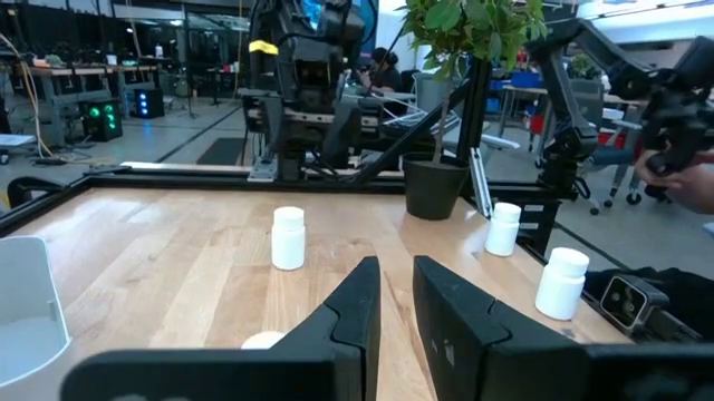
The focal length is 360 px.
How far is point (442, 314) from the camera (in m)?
0.078
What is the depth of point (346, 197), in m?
0.723
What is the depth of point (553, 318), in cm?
39.8
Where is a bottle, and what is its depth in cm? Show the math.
Location: (561, 285)
Endpoints: (553, 317), (570, 248)
Apparent size = √((570 - 553)² + (317 - 248)²) = 71 px
Physical size ≈ 7.9 cm
Distance from the camera = focal length × physical size / apparent size = 360 × 7.9 / 71 = 40.1 cm
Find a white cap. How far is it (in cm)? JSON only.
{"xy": [569, 262], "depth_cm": 37.6}
